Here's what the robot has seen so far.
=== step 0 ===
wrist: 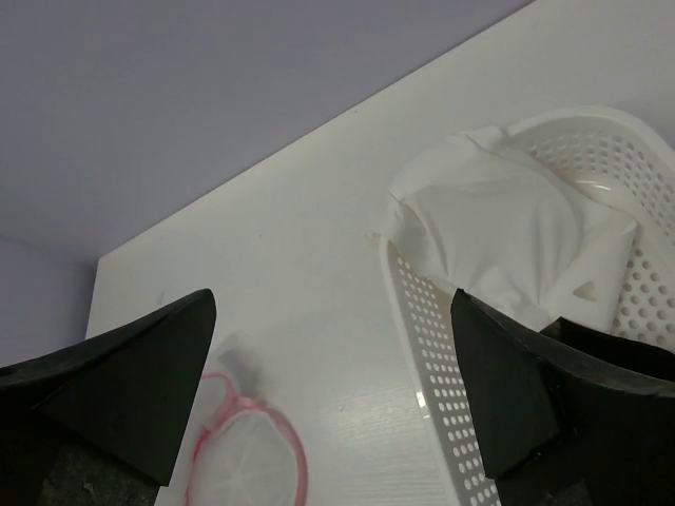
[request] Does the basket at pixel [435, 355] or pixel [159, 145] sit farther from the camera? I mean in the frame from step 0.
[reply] pixel [159, 145]
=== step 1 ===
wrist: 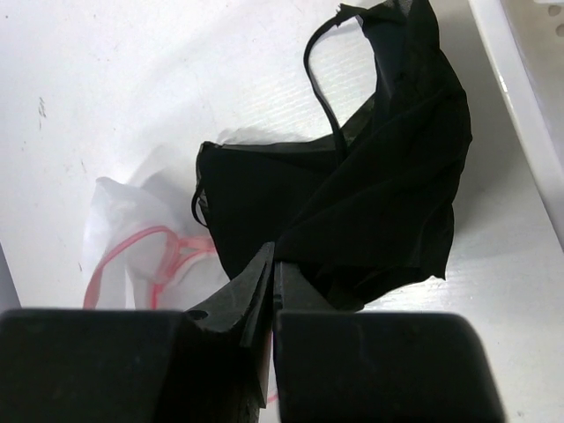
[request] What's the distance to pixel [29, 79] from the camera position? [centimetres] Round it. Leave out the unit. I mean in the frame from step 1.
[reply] 45
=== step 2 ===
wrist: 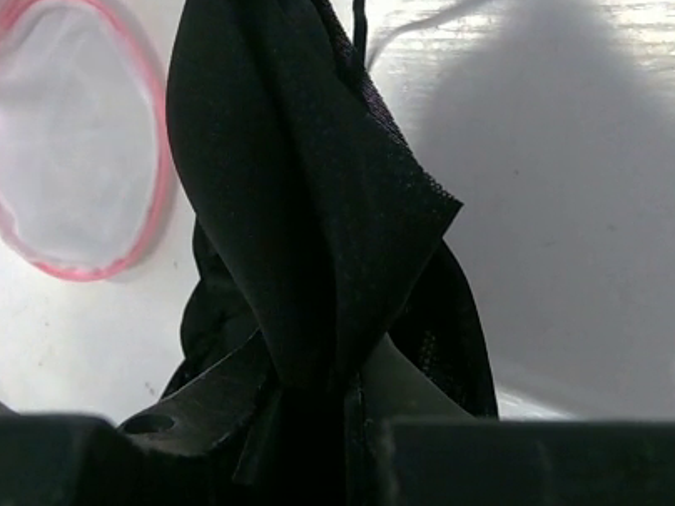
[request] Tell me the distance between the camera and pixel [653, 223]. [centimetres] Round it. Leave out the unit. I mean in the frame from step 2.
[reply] 20
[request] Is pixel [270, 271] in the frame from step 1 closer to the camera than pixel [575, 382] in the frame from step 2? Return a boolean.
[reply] true
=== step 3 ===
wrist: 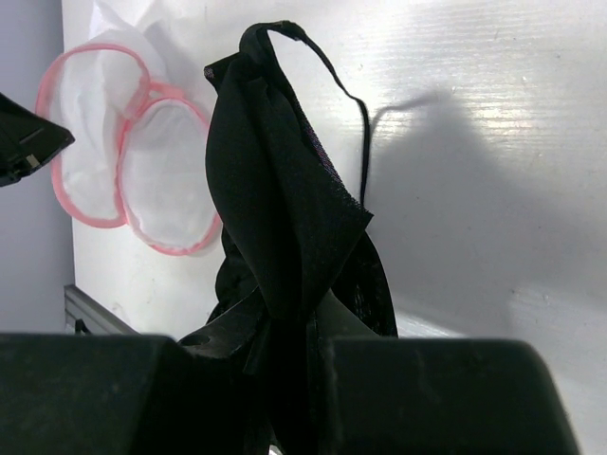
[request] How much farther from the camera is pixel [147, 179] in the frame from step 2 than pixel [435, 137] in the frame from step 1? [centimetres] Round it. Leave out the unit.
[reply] 15
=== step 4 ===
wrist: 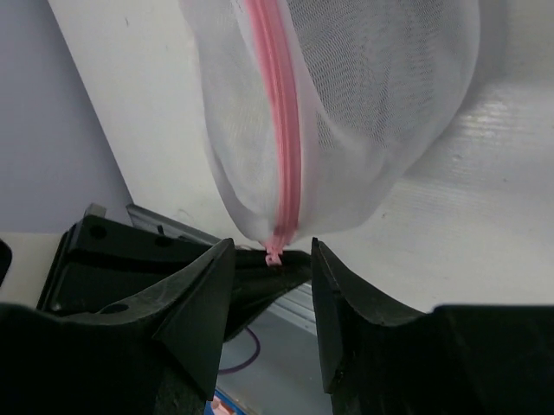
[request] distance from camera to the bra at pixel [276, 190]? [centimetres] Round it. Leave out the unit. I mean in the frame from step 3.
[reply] 10
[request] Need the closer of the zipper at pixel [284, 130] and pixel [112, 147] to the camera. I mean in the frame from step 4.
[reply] zipper at pixel [284, 130]
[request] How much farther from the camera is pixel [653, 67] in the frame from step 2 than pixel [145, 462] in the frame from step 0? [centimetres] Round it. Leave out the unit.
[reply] 9
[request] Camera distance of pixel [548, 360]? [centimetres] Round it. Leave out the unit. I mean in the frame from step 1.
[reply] 22
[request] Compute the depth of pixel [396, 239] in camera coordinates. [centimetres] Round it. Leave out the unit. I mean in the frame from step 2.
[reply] 10
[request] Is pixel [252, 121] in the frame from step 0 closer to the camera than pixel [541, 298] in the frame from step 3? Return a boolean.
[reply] false
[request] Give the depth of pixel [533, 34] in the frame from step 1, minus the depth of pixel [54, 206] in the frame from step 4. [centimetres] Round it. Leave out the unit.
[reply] -43
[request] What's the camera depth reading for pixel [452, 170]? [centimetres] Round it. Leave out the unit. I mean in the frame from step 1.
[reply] 19
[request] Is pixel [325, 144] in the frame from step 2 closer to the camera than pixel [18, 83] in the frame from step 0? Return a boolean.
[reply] true
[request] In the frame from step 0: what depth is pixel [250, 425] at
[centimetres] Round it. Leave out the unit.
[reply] 52
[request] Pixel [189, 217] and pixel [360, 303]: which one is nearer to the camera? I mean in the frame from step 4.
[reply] pixel [360, 303]
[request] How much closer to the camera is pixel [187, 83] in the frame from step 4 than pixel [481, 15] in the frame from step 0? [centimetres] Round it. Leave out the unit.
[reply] 13
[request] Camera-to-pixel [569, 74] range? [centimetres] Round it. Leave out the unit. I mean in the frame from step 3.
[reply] 18
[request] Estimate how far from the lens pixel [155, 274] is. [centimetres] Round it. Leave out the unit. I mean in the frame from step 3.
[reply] 46
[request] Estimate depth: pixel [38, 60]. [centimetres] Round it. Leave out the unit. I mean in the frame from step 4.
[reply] 57
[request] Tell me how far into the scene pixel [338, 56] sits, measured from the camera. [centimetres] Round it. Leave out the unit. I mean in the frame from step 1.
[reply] 25
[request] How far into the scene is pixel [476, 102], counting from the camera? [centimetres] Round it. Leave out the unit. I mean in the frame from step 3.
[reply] 21
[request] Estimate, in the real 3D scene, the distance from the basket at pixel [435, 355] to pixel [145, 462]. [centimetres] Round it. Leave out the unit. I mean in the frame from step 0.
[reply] 30
